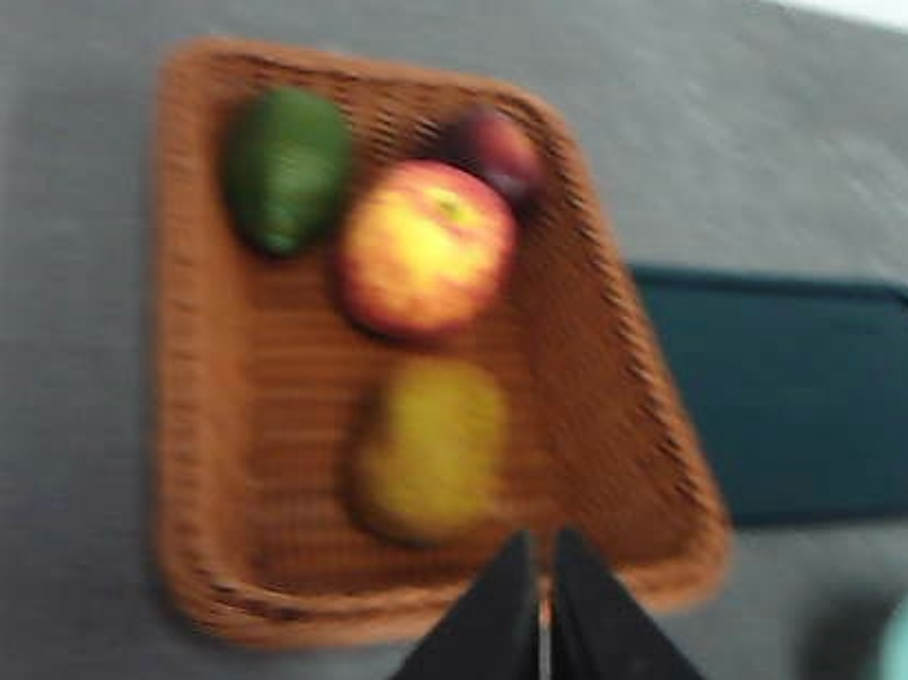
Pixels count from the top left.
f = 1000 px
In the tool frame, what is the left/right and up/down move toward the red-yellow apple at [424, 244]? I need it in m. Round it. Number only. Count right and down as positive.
(-0.05, 0.04)
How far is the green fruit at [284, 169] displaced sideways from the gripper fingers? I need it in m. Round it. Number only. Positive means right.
-0.11
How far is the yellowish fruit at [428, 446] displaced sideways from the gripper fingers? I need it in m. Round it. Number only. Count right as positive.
-0.04
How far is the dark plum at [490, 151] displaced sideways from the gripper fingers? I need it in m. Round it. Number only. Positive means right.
-0.03
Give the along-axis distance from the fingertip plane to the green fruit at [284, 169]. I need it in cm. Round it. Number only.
31
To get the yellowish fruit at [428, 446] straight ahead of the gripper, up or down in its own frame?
down
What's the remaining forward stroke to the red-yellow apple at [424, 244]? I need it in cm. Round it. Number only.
28
